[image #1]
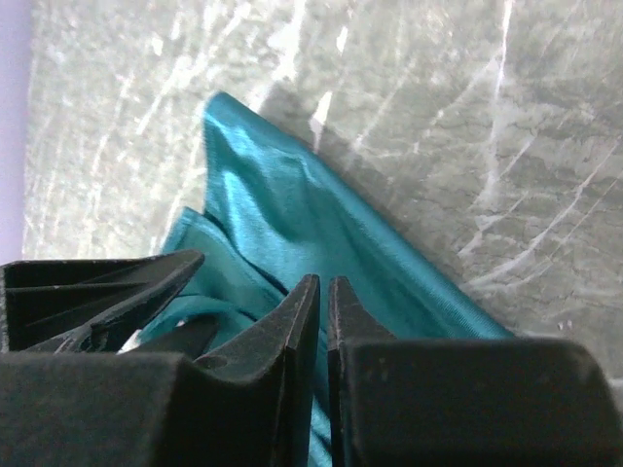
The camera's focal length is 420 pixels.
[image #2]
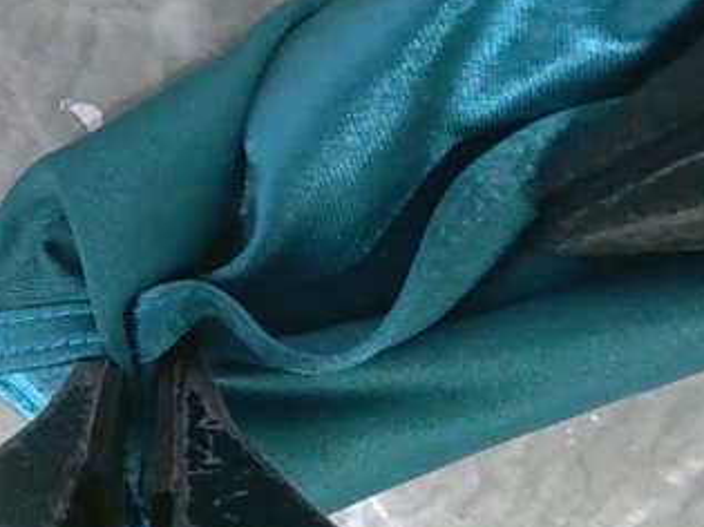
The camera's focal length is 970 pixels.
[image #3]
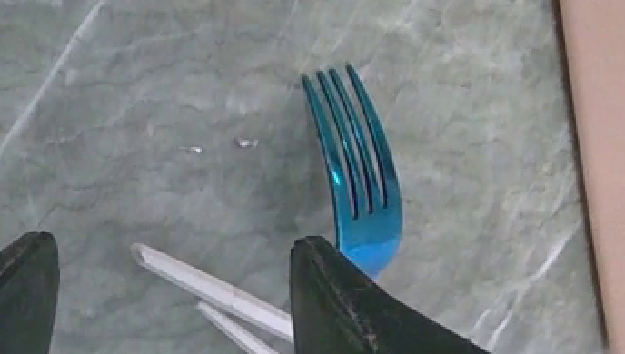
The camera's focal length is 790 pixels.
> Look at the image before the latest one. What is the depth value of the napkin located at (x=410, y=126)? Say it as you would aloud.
Twelve centimetres.
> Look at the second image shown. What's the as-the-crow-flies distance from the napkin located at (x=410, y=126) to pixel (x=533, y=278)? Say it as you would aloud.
Three centimetres.
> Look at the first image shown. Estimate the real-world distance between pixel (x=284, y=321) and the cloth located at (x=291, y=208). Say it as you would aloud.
Twelve centimetres.
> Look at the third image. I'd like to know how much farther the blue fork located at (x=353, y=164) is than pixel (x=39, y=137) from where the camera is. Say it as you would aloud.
Five centimetres.
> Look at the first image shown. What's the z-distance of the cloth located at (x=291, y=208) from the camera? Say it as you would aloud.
Twenty-two centimetres.
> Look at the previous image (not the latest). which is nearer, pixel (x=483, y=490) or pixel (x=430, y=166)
Pixel (x=430, y=166).
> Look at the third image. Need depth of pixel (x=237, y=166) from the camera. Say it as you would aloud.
Twenty centimetres.
